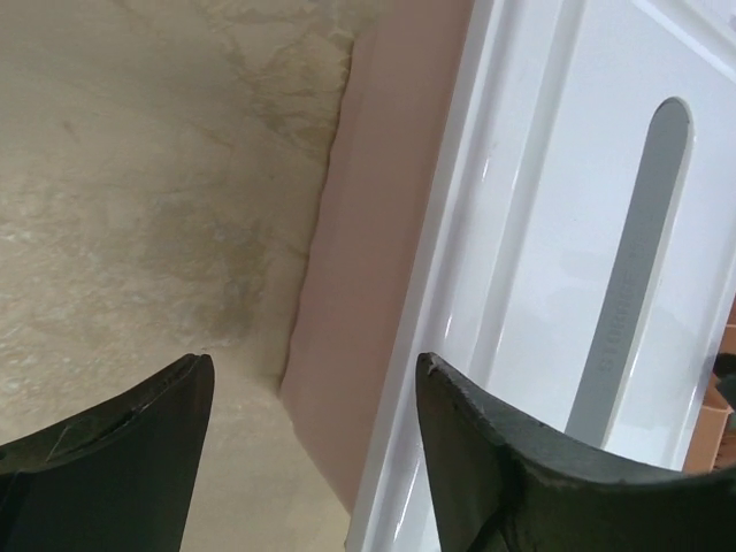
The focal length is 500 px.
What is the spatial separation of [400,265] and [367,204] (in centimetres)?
5.0

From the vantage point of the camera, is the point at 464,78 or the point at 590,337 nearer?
the point at 464,78

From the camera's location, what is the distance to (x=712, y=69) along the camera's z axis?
0.726 ft

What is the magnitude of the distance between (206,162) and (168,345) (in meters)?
0.104

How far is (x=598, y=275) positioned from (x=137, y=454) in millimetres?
184

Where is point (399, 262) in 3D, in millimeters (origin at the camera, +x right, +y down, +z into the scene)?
(12, -5, 202)

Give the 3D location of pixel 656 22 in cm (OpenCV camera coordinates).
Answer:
(10.9, -9.6, 19.3)

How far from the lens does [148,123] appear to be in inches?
9.65

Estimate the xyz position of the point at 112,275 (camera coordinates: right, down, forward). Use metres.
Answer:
(-0.133, 0.000, 0.249)

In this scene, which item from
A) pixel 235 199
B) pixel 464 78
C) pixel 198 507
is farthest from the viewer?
pixel 198 507

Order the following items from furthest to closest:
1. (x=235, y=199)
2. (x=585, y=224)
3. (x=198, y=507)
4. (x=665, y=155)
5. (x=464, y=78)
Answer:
(x=198, y=507), (x=235, y=199), (x=665, y=155), (x=585, y=224), (x=464, y=78)

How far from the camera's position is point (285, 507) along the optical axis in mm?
336

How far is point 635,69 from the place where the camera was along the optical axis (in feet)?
0.638

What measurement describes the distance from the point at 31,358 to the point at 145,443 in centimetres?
19.1

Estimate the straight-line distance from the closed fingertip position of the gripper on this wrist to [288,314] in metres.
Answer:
0.164

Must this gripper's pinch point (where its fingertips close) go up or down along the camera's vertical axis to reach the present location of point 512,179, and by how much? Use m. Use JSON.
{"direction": "up", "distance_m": 0.059}

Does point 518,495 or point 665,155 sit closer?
point 518,495

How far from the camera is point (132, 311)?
0.846 feet

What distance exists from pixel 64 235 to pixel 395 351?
17.4cm

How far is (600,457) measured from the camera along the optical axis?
77mm

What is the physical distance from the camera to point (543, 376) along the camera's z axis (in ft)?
0.662

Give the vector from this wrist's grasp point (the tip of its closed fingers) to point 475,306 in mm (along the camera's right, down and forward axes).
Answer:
(54, -16, 28)

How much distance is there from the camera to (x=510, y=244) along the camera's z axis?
0.582ft

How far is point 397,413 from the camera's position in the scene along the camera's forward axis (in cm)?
17.6

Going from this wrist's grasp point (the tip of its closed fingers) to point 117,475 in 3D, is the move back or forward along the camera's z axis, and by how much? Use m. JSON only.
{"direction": "back", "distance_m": 0.067}

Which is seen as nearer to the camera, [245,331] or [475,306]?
[475,306]

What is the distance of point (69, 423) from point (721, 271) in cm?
29.4
